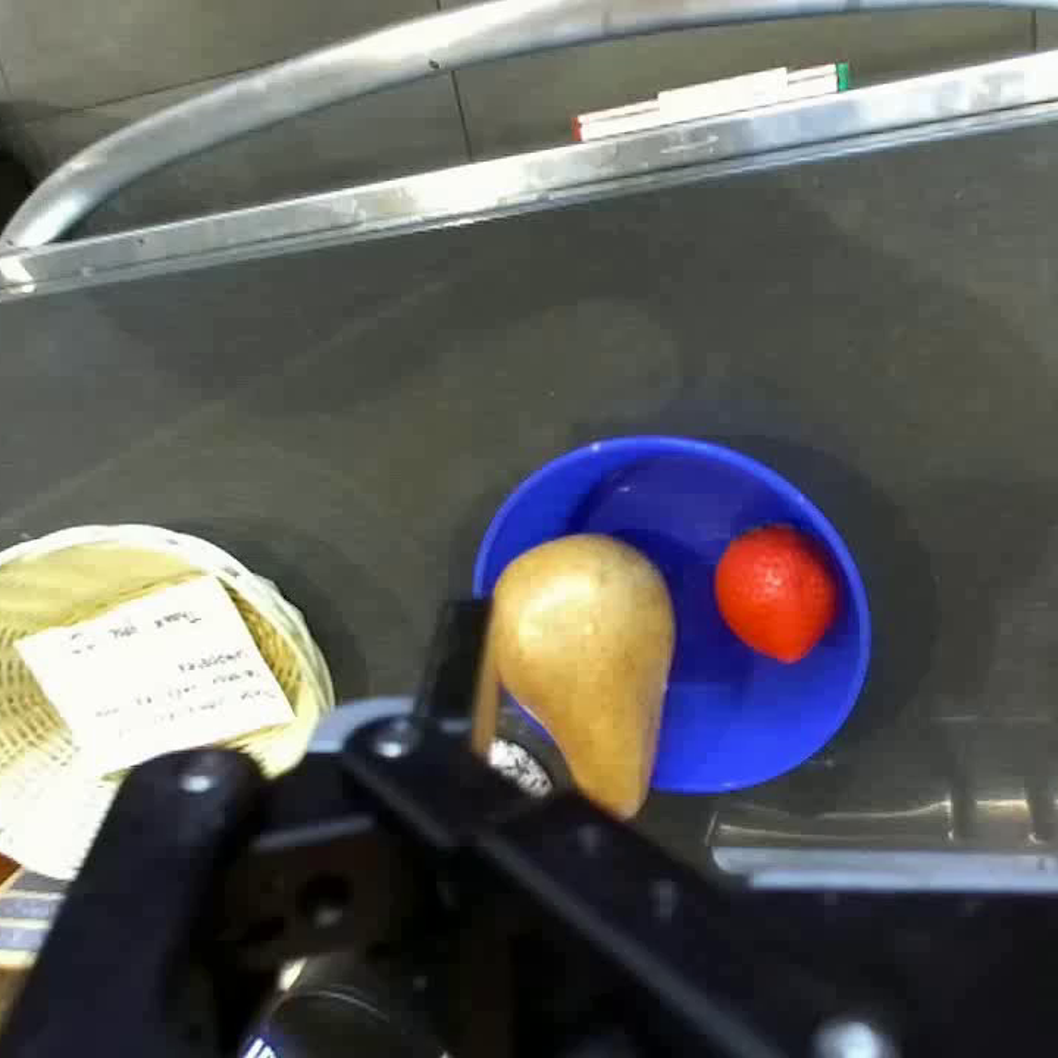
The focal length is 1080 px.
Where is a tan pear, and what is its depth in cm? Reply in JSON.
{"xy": [579, 600], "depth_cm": 35.9}
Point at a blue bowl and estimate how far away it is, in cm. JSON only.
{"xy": [670, 494], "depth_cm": 39.7}
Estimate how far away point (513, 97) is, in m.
1.18
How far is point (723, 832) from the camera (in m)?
0.46
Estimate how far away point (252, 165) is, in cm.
131.0
